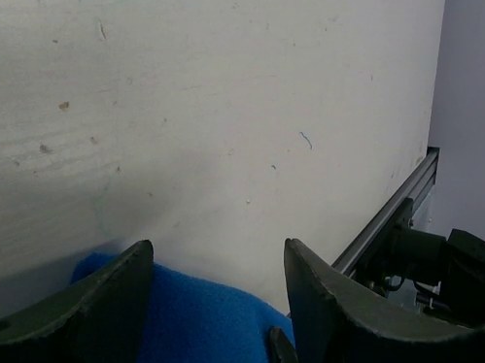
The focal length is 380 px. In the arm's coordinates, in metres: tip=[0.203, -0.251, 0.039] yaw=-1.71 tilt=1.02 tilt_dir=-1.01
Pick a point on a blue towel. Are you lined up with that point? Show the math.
Blue towel: at (204, 350)
Going straight down, the gripper lands at: (160, 224)
Offset right in the picture ≈ -0.008 m (measured parallel to the ground, though from here the point appears right of the landing spot)
Offset up in the picture ≈ -0.045 m
Picture right, in the arm's axes = (cos(yaw), sin(yaw)) = (cos(-1.71), sin(-1.71)) = (-0.139, -0.990)
Picture up, in the arm's axes = (-sin(yaw), cos(yaw)) = (0.990, -0.139)
Move = offset right · picture right + offset up · picture up = -0.008 · (-0.139, -0.990) + (-0.045) · (0.990, -0.139) = (-0.043, 0.014) m
New position = tip + move = (0.203, -0.251) + (-0.043, 0.014) = (0.160, -0.237) m
Distance to move = √((-0.043)² + 0.014²) = 0.045 m
Lined up (within 0.02 m)? 0.045 ≥ 0.02, so no
